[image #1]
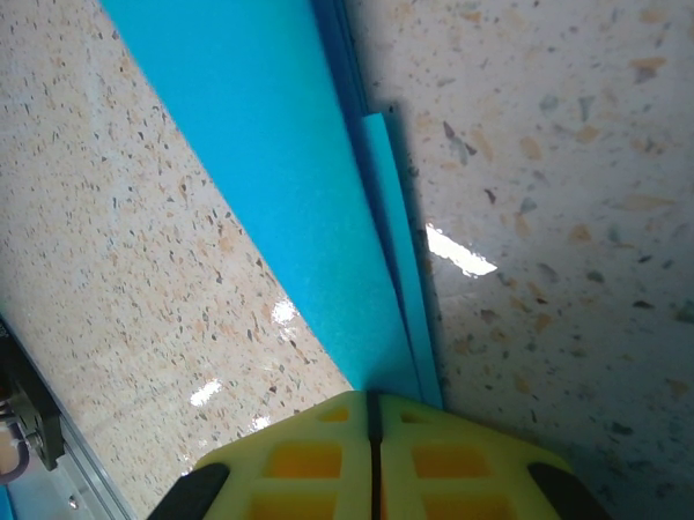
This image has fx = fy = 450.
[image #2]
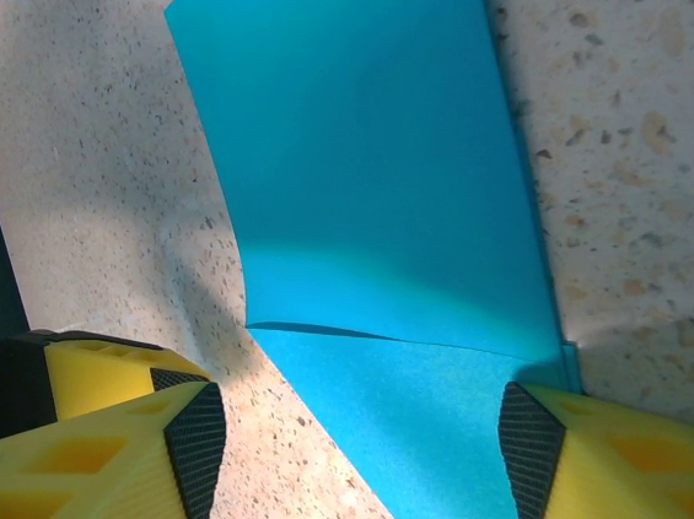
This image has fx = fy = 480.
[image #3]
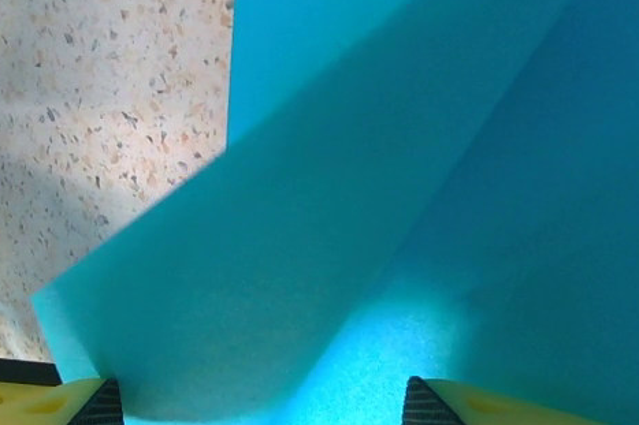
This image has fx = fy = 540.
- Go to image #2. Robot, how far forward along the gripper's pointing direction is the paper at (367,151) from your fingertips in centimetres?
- 3.4 cm
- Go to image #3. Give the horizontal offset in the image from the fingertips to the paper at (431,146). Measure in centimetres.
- 2.8 cm to the right
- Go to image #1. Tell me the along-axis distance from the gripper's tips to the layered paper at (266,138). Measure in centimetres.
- 1.4 cm
